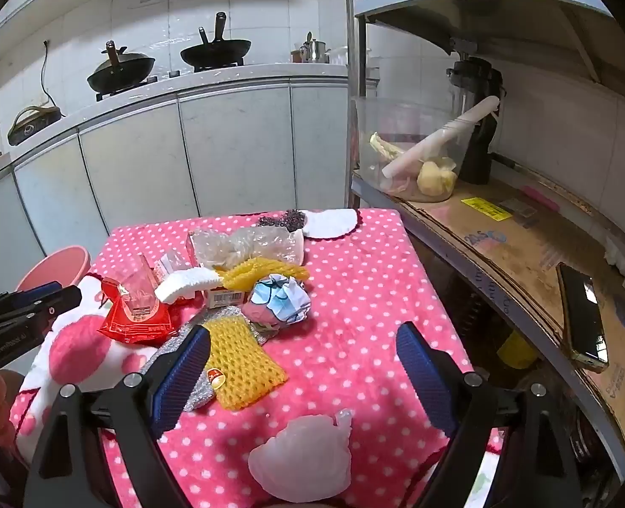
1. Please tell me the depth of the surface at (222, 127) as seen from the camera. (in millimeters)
784 mm
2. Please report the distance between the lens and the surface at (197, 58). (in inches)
30.2 in
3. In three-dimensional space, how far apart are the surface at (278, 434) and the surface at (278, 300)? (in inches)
4.1 in
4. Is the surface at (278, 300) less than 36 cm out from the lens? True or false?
True
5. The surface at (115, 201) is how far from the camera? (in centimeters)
74.6 cm
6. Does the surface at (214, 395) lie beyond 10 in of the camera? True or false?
False
